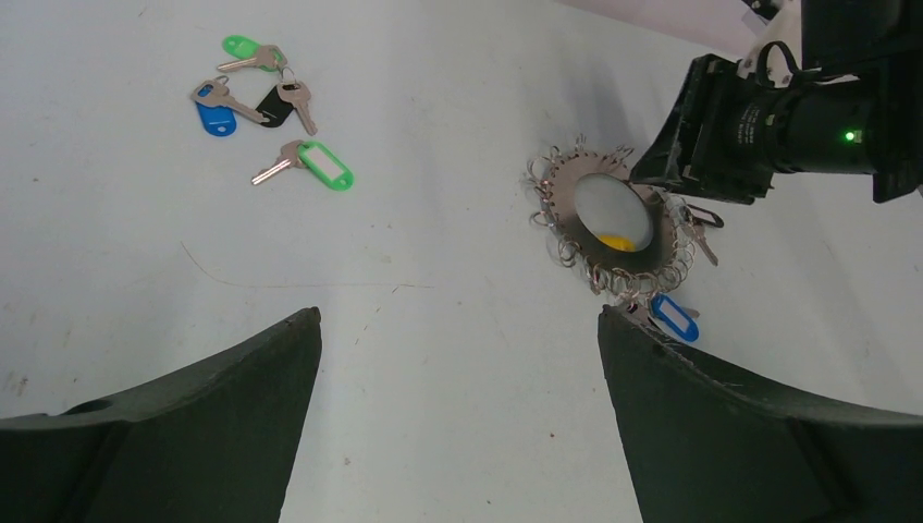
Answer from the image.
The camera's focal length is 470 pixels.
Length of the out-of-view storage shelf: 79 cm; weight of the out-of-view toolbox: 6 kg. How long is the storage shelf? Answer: 79 cm
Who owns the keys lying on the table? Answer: The photo can't tell me who owns them.
Along the approach direction, how far must the gripper still advance to reach the blue tag @ (214, 118)? Answer: 8.6 inches
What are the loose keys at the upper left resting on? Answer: A white surface
In the direction the gripper is pointing, how far off is the green tag @ (242, 47)? Answer: 11.7 inches
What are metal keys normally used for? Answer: Opening locks
The blue tag @ (214, 118): left or right of the hand? Answer: Left
Which way is the green tag @ (242, 47) from the fingertips, left or right, and how far? Answer: Left by 7.1 inches
